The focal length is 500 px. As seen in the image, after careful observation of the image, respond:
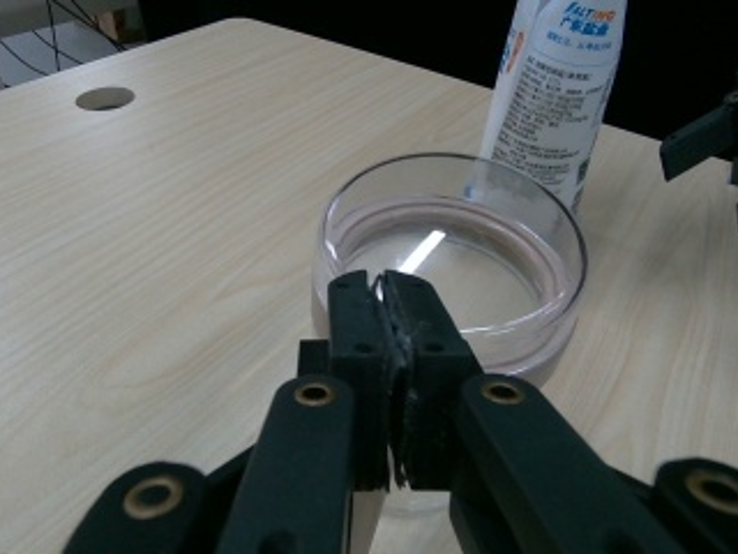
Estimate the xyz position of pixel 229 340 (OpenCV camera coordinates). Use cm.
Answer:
(-6.8, 3.1, 24.0)

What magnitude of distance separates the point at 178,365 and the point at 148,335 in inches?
1.00

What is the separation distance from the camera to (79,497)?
17.9cm

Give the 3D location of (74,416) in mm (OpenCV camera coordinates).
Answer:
(-124, 59, 202)

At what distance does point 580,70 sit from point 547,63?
0.014 metres

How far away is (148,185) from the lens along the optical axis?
13.00 inches

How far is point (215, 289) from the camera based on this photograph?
26.5 centimetres

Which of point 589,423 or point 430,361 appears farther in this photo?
point 589,423

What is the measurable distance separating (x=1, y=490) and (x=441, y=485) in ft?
0.604

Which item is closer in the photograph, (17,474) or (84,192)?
(17,474)

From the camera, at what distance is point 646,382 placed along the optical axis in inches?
9.73

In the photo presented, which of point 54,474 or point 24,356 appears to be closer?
point 54,474

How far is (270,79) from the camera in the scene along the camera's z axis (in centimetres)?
48.1

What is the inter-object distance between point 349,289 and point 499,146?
0.573ft

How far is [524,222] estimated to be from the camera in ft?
0.552

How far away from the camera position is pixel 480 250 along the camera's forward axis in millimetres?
175

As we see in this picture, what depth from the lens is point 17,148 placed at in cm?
34.8

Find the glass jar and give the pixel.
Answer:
[457,261]
